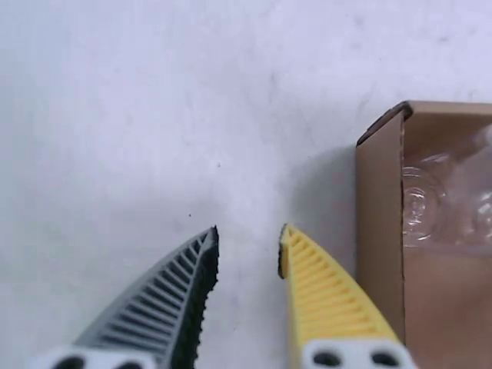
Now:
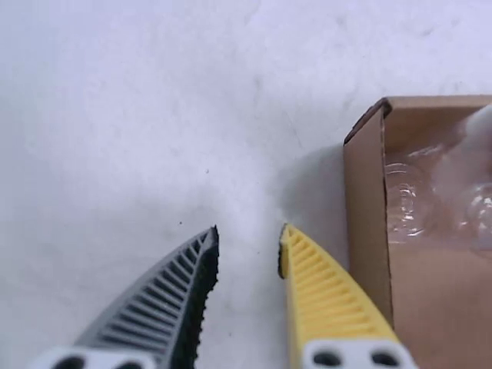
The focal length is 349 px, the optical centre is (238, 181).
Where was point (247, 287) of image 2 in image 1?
[253, 284]
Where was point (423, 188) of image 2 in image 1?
[434, 193]
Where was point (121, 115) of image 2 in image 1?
[134, 105]
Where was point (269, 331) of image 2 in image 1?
[274, 329]
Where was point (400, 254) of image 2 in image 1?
[407, 257]
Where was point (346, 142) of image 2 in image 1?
[359, 144]
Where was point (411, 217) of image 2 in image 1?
[419, 221]
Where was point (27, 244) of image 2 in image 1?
[33, 230]
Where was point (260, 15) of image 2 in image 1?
[278, 12]
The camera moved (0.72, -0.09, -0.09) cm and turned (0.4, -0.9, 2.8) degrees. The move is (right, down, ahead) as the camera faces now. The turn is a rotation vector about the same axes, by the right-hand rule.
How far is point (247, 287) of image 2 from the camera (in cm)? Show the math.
Match in image 1: (253, 284)
Lens distortion: small
Without the rotation = (253, 284) rotated by (-0.4, 0.9, -2.8) degrees = (264, 286)
Shift in x = 264 - 247 = 17 px
Pixels from centre = 264 - 238 = 26 px
Depth = (focal length · move right - pixels from centre · move ahead) / shift = (349 · 0.72 - 26 · (-0.09)) / 17 = (251.28 - (-2.34)) / 17 = 253.62 / 17 = 14.9 cm
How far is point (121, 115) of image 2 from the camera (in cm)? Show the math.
Match in image 1: (134, 105)
Lens distortion: small
Without the rotation = (134, 105) rotated by (-0.4, 0.9, -2.8) degrees = (137, 113)
Shift in x = 137 - 121 = 16 px
Pixels from centre = 137 - 238 = -101 px
Depth = (focal length · move right - pixels from centre · move ahead) / shift = (349 · 0.72 - (-101) · (-0.09)) / 16 = (251.28 - 9.09) / 16 = 242.19 / 16 = 15.1 cm
